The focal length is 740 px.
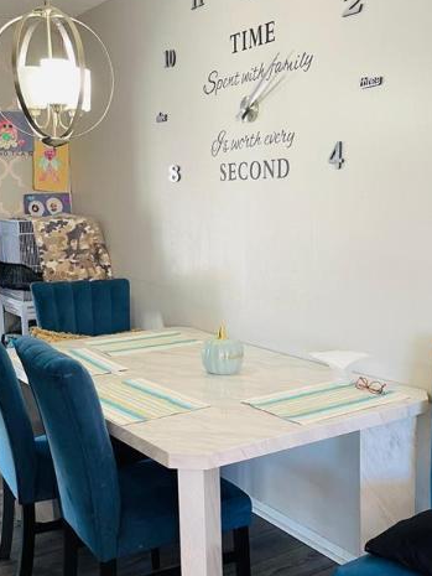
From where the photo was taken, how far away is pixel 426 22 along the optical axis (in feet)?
7.47

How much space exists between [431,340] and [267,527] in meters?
1.23

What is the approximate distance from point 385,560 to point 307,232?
4.43 ft

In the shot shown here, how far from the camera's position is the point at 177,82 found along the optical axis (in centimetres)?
354

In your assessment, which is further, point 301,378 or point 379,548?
point 301,378

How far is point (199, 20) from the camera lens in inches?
131

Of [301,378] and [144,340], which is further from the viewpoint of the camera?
[144,340]

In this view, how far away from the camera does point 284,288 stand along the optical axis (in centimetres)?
295

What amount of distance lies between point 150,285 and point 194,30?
1285 mm

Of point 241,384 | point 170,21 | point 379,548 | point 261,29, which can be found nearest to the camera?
point 379,548

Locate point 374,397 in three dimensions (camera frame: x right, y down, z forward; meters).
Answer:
(0.49, 0.34, 2.26)

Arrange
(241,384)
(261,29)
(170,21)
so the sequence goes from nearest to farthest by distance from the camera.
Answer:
(241,384)
(261,29)
(170,21)

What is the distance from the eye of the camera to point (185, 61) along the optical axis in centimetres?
347

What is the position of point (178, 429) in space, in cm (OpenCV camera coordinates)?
(-10, 39, 201)

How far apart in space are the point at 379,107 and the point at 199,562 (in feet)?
5.08

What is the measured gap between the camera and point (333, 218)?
2684 millimetres

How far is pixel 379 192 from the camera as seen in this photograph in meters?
2.48

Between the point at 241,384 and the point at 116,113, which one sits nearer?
the point at 241,384

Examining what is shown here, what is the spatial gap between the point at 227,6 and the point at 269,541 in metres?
2.22

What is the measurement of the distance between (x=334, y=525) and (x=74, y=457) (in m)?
1.22

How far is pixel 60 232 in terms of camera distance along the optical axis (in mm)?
4202

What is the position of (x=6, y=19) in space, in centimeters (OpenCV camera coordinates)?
(-121, -155, 441)

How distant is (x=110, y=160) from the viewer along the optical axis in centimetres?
422
